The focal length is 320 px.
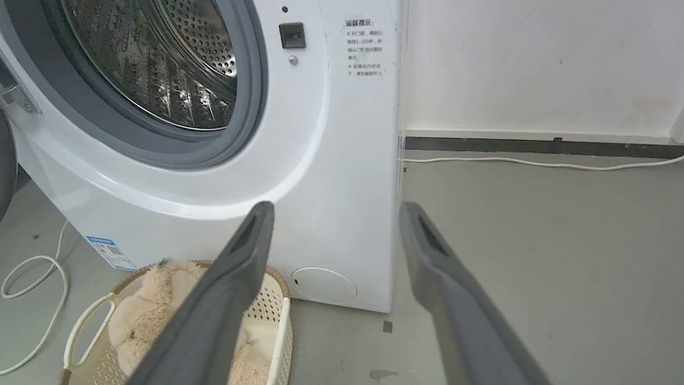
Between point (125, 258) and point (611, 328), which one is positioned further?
point (125, 258)

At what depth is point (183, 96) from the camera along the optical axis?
22.82 inches

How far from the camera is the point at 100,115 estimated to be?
0.428 meters

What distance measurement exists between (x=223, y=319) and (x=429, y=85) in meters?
0.841

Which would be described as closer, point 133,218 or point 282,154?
point 282,154

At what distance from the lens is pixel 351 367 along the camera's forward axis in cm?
52.4

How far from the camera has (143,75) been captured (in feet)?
1.721

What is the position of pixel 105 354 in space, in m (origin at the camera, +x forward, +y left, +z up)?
(0.453, 0.360, -0.246)

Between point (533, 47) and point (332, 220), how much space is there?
0.638 meters

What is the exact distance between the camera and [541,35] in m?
0.692

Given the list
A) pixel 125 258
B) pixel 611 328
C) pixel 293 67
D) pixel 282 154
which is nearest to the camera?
pixel 293 67

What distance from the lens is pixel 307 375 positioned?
0.517 metres

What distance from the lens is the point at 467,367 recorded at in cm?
6.2

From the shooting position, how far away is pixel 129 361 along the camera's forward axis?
15.95 inches

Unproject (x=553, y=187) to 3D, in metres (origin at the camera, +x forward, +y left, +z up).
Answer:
(0.782, -0.509, 0.012)

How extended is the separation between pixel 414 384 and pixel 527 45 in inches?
28.57

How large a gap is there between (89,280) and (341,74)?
78.2 centimetres

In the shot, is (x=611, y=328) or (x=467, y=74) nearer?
(x=611, y=328)

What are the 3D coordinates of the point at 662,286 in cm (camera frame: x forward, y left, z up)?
(57.4, -58.3, -17.0)

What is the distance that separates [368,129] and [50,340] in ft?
2.503

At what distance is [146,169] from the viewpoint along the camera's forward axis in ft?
1.488

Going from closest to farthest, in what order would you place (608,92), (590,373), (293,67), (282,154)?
(293,67), (282,154), (590,373), (608,92)

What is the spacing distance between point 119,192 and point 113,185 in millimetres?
16
